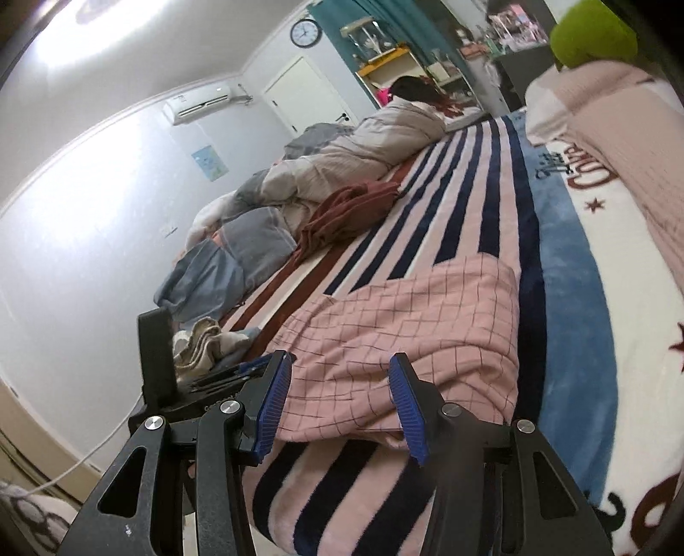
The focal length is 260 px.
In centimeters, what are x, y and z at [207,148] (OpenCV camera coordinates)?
(-141.8, -157.9, 235.1)

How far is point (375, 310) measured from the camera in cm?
23.8

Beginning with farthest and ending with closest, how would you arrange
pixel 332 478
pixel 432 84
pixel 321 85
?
pixel 321 85
pixel 432 84
pixel 332 478

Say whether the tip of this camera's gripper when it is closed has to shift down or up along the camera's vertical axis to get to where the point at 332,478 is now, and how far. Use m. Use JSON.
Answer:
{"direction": "down", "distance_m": 0.125}

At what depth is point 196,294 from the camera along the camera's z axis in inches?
26.98

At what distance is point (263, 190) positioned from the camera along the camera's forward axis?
0.80 metres

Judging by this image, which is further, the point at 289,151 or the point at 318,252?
the point at 289,151

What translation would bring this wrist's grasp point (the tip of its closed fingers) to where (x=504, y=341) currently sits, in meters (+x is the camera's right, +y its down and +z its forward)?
(0.106, -0.004, 0.012)

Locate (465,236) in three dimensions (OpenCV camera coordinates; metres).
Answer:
(0.195, -0.082, 0.357)

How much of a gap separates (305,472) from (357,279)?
31.3cm

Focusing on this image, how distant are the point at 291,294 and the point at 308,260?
0.472 ft

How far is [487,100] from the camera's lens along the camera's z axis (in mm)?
1786

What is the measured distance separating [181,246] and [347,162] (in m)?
1.99

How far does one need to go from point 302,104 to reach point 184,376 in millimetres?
3548

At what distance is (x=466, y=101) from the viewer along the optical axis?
5.795 ft

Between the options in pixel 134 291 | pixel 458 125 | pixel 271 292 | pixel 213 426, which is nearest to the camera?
pixel 213 426

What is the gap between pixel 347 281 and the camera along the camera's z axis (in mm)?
464

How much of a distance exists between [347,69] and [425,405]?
331.8 centimetres

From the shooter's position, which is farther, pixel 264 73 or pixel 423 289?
pixel 264 73

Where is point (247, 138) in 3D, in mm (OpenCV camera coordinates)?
(-1089, -1873, 2722)

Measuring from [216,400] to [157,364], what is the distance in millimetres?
57

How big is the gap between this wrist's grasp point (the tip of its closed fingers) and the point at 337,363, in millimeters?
81

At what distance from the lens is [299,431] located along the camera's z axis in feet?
0.60

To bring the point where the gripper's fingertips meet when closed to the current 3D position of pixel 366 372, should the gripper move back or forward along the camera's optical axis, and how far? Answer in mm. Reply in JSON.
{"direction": "forward", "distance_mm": 58}

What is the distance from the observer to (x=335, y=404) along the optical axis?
0.595ft

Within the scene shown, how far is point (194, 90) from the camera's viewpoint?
6.657 feet

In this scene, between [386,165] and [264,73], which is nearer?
[386,165]
